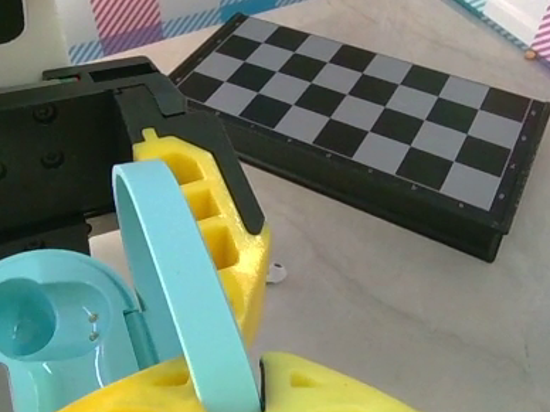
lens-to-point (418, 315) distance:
17.7 inches.
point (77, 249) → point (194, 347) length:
4.3 inches.
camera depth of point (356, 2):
29.6 inches.
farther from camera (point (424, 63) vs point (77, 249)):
Point (424, 63).
